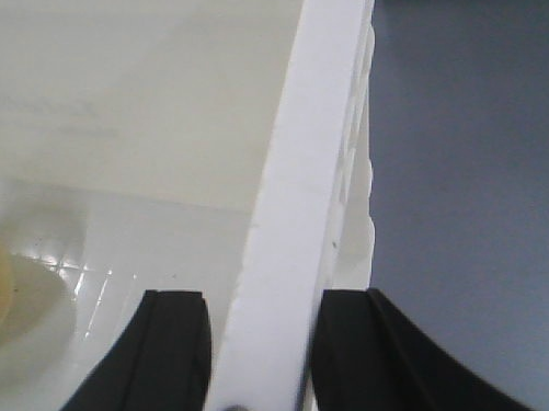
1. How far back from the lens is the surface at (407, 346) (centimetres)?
about 8.9cm
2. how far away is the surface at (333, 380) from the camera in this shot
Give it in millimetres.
about 89mm
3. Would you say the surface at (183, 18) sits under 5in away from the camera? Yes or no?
no
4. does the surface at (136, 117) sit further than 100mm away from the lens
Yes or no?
yes
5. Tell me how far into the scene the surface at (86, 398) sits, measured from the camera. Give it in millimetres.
about 79mm
